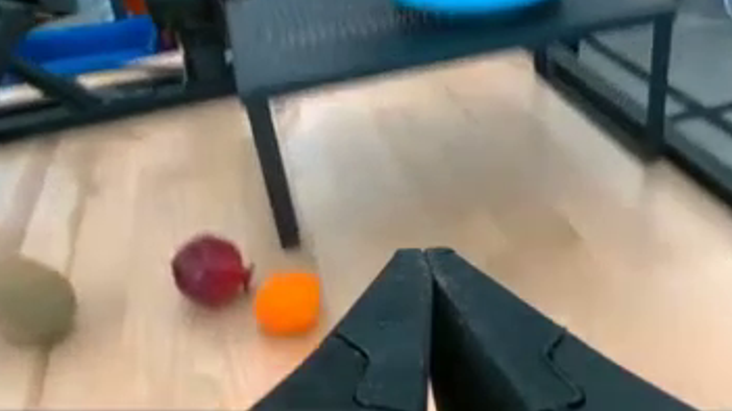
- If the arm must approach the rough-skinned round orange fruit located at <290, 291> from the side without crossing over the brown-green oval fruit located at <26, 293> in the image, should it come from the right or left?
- Right
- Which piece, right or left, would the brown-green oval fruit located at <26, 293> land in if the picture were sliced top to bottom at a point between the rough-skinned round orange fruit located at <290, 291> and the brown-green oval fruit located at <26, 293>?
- Left
